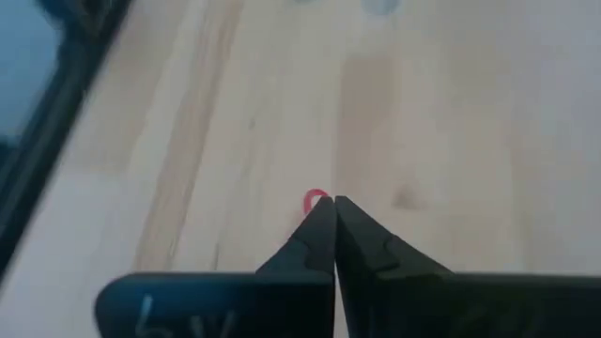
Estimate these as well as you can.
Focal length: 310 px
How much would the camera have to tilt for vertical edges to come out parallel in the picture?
roughly 70 deg
